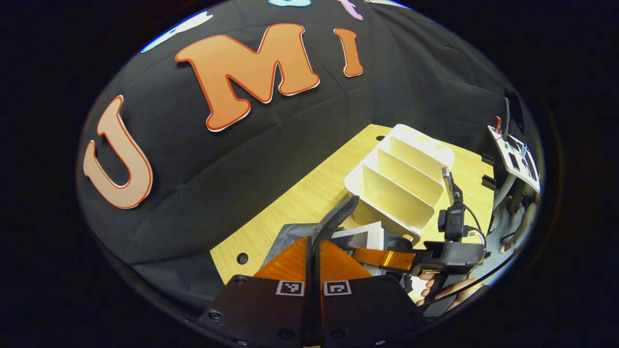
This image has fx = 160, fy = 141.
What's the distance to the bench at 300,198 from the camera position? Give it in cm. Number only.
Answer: 60.9
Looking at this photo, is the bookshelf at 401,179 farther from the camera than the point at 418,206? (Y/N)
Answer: Y
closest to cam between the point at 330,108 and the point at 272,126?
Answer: point at 272,126
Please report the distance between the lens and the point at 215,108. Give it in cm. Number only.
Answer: 28.0
